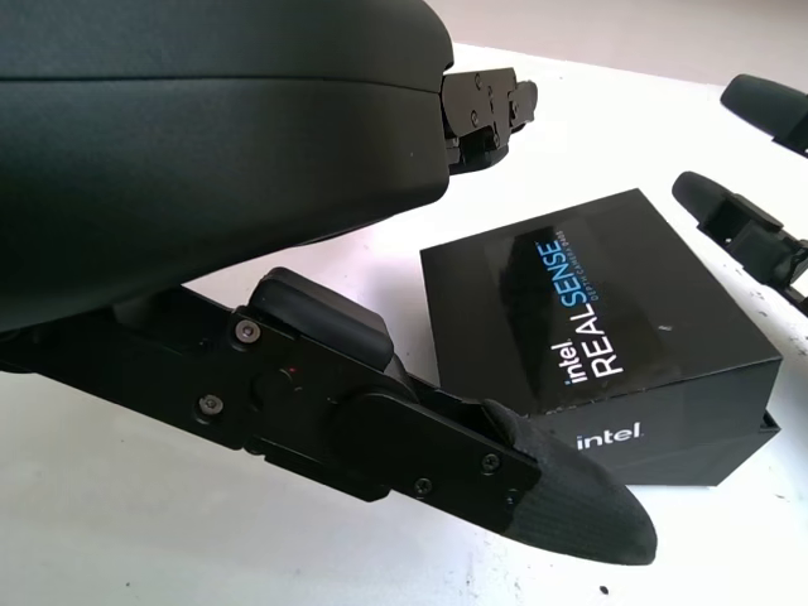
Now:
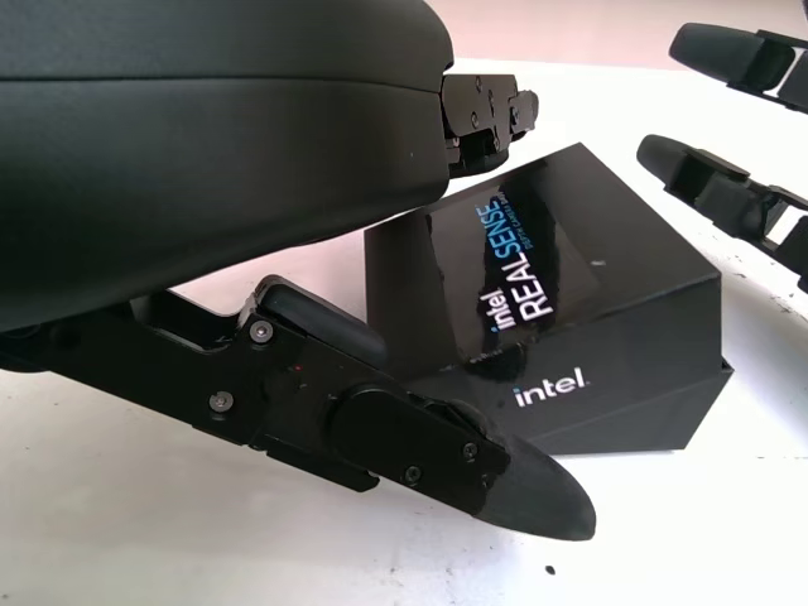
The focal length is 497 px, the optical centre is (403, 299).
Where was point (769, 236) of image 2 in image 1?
[794, 285]
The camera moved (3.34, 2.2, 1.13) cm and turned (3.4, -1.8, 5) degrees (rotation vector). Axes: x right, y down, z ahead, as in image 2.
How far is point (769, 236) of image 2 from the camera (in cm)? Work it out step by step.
Match in image 1: (794, 285)
Lens distortion: small
With the camera's turn undone = (794, 285) rotated by (-3.4, 1.8, -5) degrees = (818, 279)
Shift in x = 818 - 769 = 49 px
Pixels from centre = 818 - 403 = 415 px
Depth = (focal length * move right - pixels from centre * move ahead) / shift = (497 * 3.34 - 415 * 1.13) / 49 = (1659.98 - 468.95) / 49 = 1191.03 / 49 = 24.3 cm
